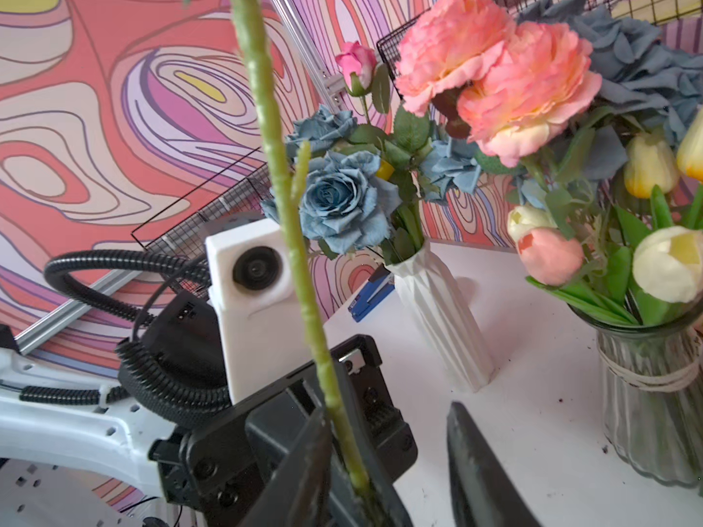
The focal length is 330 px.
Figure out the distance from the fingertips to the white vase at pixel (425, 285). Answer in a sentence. The white vase at pixel (425, 285) sits 335 mm from the gripper's fingertips.
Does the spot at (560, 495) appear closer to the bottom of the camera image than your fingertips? Yes.
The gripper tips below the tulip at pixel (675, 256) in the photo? Yes.
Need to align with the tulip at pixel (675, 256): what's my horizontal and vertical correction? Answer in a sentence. The gripper is lined up with the tulip at pixel (675, 256) once it moves 139 mm right and 7 mm up.
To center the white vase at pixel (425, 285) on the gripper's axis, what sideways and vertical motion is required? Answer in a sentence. To center the white vase at pixel (425, 285) on the tool axis, the gripper moves 41 mm right and 158 mm down.
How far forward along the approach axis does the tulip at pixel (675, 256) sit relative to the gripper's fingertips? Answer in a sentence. Looking down the gripper's axis, the fingertips are behind the tulip at pixel (675, 256) by 78 mm.
